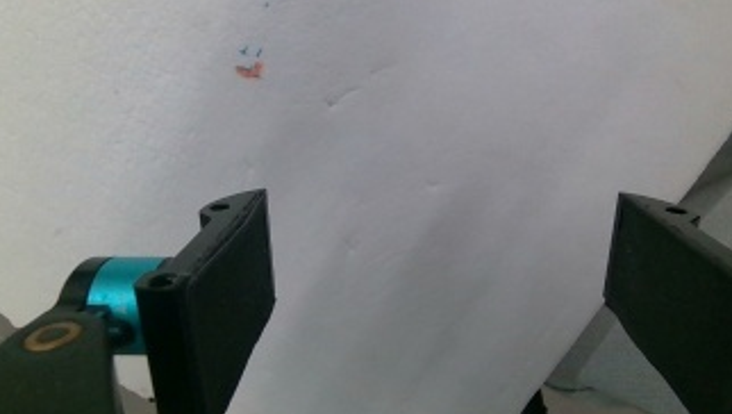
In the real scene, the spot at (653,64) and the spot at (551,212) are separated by 5.8 centimetres, point to point.
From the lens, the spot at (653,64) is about 15.5 centimetres away.
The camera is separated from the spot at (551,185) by 16.7 centimetres.
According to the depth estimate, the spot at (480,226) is 17.3 centimetres from the camera.
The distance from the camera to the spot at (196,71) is 17.5 centimetres.
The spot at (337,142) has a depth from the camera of 17.4 centimetres.
